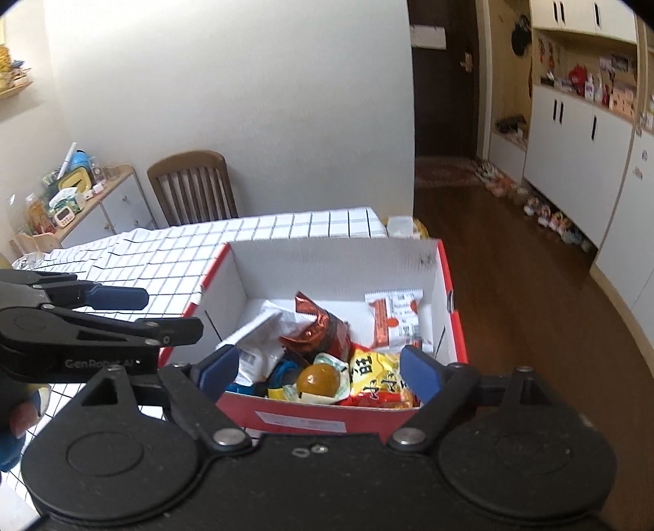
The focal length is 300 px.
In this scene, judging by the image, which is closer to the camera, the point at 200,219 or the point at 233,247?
the point at 233,247

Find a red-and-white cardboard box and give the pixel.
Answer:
(327, 261)

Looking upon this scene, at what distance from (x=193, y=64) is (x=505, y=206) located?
2.223 m

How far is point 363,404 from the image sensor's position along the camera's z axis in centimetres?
25.6

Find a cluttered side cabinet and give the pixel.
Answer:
(82, 196)

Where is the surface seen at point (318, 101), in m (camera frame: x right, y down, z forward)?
(-0.012, -0.695, 1.047)

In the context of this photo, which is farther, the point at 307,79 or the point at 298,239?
the point at 307,79

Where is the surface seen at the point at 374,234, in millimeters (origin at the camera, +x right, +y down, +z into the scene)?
(98, -82, 552)

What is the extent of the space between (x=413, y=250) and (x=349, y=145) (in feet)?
3.168

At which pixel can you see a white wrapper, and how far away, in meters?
(261, 339), 0.307 meters

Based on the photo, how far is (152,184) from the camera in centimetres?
120.6

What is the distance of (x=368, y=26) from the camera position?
2.749 ft

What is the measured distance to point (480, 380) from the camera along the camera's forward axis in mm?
83

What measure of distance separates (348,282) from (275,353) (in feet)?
0.471

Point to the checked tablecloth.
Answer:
[285,228]

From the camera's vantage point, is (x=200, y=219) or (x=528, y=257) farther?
(x=528, y=257)

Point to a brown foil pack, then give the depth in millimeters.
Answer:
(322, 326), 322 millimeters

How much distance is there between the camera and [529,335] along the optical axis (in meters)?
1.144

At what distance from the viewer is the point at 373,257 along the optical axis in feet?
1.230

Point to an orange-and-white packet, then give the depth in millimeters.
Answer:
[396, 319], 358 millimeters

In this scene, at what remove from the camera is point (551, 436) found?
0.153 feet

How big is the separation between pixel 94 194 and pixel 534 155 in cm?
272.3

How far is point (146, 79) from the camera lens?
3.024 feet
